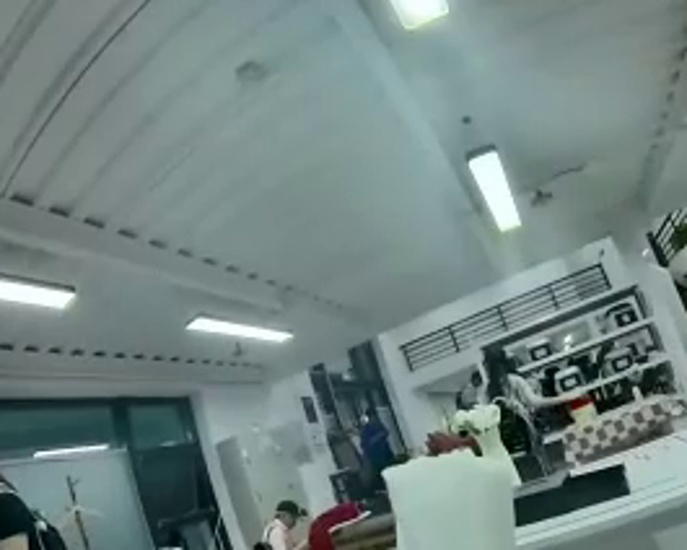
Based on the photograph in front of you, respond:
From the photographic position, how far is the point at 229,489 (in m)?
4.512

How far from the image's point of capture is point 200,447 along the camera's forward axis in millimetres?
4931

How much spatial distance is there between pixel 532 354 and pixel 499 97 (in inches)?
101.98

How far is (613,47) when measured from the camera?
208.8 cm

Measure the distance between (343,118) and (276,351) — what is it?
3414 millimetres

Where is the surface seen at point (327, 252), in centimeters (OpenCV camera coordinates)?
(-14.2, -20.1, 374.7)

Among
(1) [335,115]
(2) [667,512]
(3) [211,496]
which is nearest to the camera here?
(2) [667,512]

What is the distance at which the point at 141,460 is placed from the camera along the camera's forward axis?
4.252 metres

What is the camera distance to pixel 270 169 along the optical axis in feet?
8.771

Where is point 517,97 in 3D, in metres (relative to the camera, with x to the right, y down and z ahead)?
(1.065, -1.240, 2.462)

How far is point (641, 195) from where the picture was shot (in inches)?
148.44

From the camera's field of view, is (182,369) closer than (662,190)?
No

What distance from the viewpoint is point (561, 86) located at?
7.885ft

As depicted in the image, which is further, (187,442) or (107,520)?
(187,442)

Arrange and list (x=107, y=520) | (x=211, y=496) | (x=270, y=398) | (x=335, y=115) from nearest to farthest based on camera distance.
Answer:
(x=335, y=115), (x=107, y=520), (x=211, y=496), (x=270, y=398)

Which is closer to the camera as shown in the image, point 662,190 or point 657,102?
point 657,102

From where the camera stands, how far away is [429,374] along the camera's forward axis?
5.200 m

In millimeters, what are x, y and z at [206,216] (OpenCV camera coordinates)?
(-955, -420, 2893)

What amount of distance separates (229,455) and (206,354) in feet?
4.241

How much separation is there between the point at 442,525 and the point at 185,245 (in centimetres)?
325.1

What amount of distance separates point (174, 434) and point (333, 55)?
4.605 meters

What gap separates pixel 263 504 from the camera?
13.970 feet

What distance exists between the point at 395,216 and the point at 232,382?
135.81 inches
